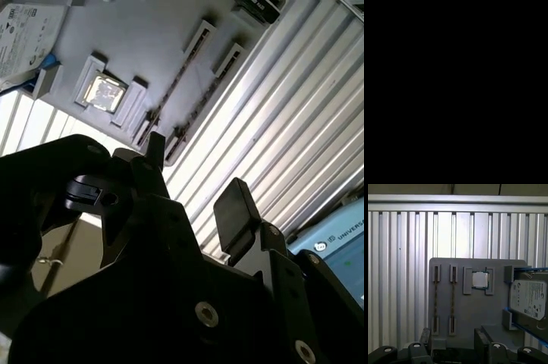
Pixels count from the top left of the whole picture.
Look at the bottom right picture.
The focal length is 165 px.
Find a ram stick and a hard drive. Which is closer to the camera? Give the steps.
Ram stick: at (436, 300), depth ≈ 34.8 cm
Hard drive: at (534, 305), depth ≈ 25.4 cm
Compare the depths: 25.4 < 34.8
Answer: hard drive
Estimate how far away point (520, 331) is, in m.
0.355
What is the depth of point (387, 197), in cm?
34.7
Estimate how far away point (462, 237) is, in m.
0.351
